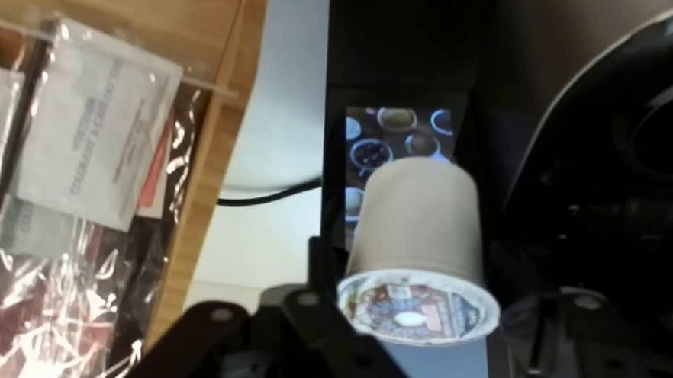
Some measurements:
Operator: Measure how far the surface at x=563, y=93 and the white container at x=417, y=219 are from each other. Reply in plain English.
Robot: ~0.082 m
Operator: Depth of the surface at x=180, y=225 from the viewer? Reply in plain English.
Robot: The surface at x=180, y=225 sits about 0.188 m away.
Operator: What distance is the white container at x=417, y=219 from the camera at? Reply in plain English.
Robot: It's 0.160 m away.
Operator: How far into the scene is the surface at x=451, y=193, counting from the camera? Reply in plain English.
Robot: Roughly 0.169 m.
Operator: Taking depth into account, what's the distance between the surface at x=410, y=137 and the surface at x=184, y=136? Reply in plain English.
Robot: Close to 0.128 m.
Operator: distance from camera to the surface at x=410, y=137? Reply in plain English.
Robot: That's 0.295 m.
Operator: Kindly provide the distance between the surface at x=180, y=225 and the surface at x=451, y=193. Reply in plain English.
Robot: About 0.090 m apart.
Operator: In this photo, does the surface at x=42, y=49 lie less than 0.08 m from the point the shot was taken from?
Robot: No.
